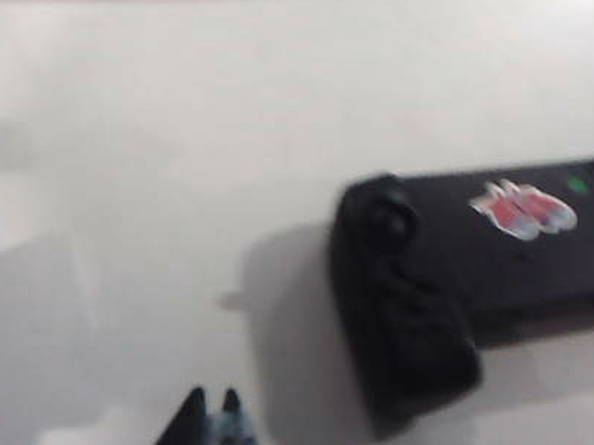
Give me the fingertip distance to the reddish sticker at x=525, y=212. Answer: The gap is 10.9 inches.
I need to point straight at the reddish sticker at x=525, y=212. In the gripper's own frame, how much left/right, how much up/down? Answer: It's 5.2 inches to the right and 4.4 inches down in the gripper's frame.
